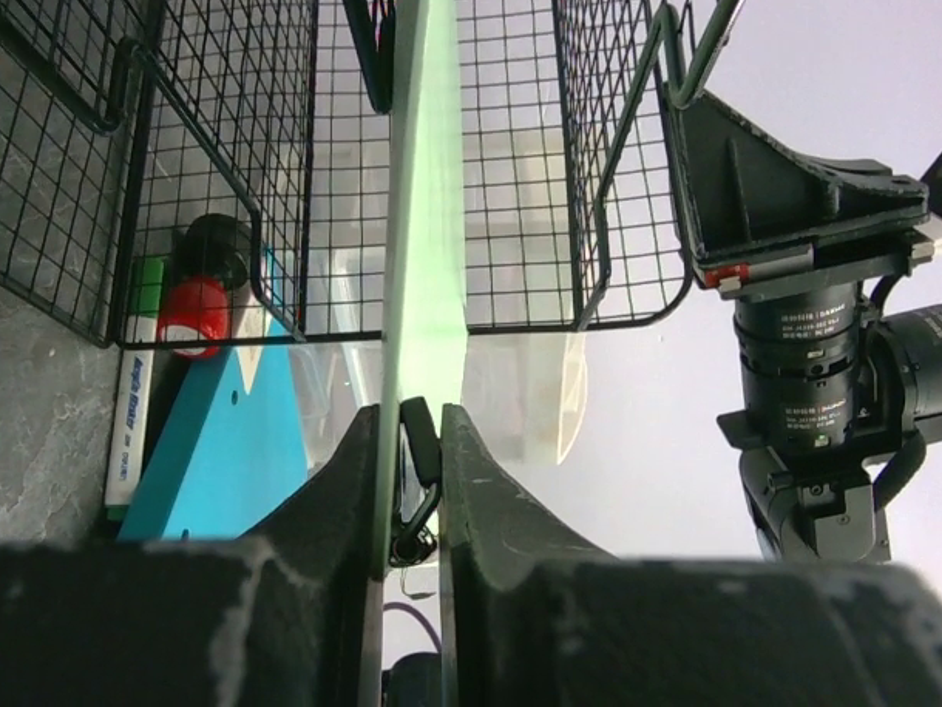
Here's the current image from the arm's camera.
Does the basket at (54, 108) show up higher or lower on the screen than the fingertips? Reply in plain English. In the shot, the basket at (54, 108) appears higher than the fingertips.
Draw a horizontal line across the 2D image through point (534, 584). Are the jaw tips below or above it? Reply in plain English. In the 2D image, the jaw tips are above point (534, 584).
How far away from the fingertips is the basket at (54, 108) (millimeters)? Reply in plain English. Measured at the fingertips, my distance to the basket at (54, 108) is 216 mm.
